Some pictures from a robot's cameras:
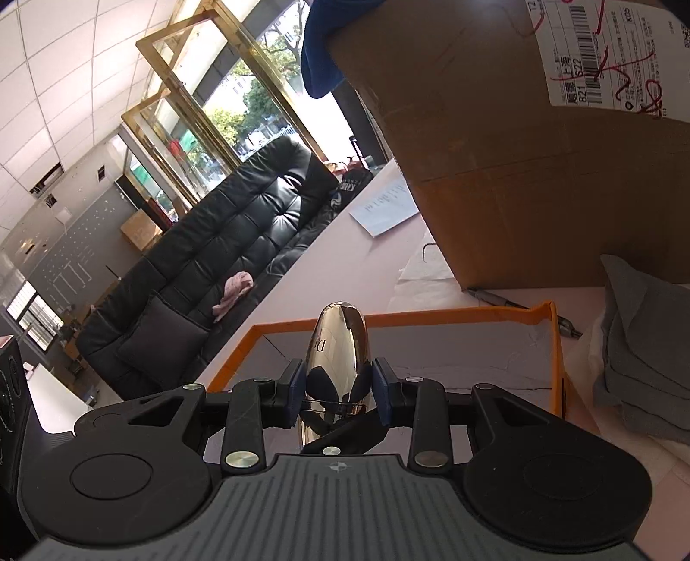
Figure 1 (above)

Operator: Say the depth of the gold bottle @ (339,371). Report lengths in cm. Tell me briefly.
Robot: That's 13.3cm.
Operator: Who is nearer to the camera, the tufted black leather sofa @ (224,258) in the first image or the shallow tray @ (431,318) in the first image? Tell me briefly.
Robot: the shallow tray
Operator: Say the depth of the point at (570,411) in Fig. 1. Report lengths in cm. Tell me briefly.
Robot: Depth: 18.0cm.
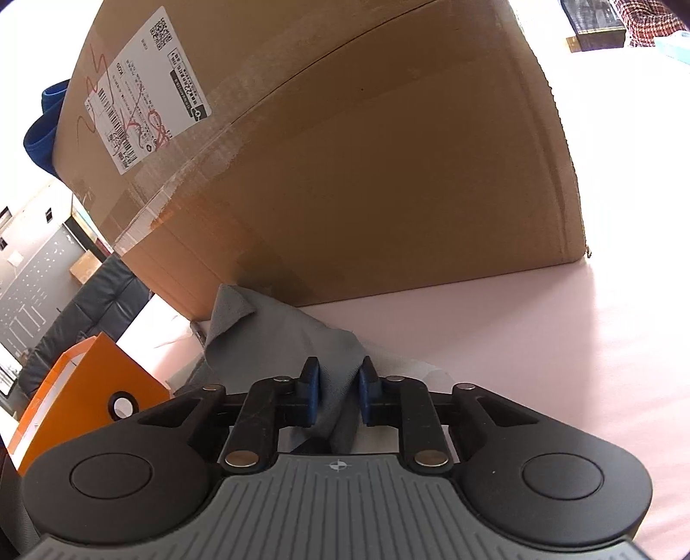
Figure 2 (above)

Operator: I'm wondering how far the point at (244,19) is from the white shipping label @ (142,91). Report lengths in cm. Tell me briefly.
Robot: Roughly 9.1cm in a straight line.
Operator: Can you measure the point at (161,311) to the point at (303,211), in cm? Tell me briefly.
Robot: Estimated: 49.3cm.
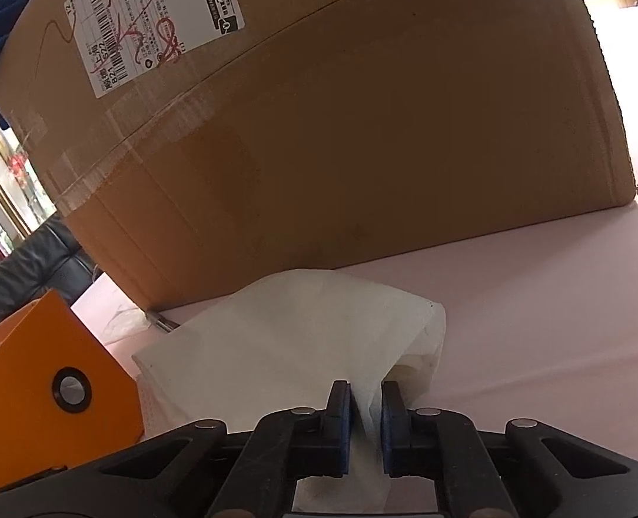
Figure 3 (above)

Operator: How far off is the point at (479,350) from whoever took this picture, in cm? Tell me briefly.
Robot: I'd say 16.4cm.
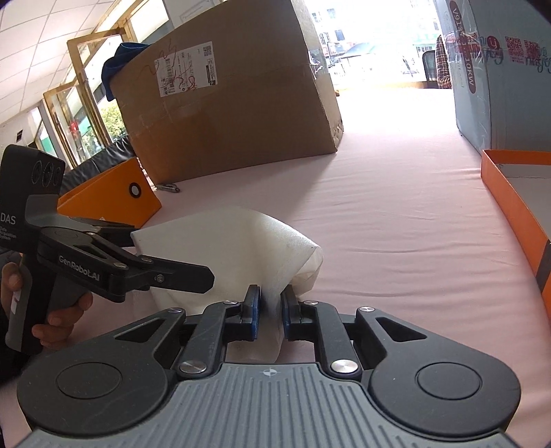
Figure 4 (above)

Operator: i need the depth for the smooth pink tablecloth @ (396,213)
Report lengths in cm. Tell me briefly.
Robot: Somewhere near 20.5cm.
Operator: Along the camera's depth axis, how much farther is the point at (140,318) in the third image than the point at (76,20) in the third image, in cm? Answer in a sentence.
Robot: The point at (140,318) in the third image sits 19.3cm further back.
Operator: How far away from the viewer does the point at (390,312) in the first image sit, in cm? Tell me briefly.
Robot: It's roughly 39.3cm from the lens.
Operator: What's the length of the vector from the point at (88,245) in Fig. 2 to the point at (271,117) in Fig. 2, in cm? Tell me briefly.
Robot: It comes to 704.5cm.
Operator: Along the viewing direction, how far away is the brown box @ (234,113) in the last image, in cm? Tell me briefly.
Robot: Roughly 38.1cm from the viewpoint.
